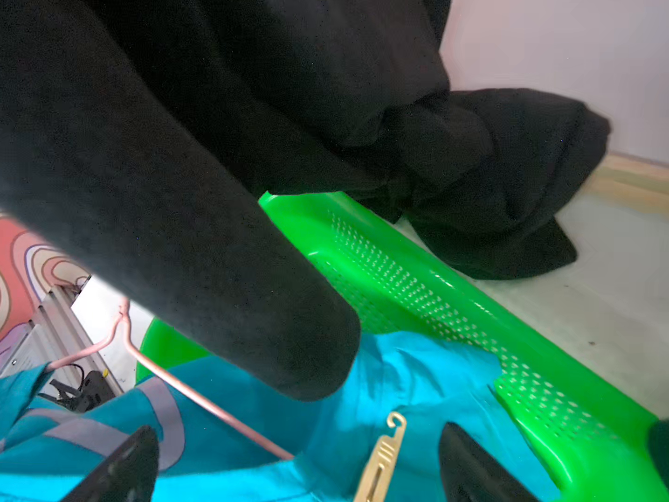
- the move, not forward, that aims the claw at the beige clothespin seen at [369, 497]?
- right: 3.7cm; down: 9.7cm
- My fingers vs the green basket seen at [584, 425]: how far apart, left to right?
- right: 18.6cm
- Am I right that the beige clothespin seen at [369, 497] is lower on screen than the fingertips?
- yes
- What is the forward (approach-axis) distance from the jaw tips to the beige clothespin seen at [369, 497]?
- 3.8cm
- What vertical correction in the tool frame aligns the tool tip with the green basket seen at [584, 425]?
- down: 9.3cm
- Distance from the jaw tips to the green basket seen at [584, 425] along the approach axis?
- 7.8cm
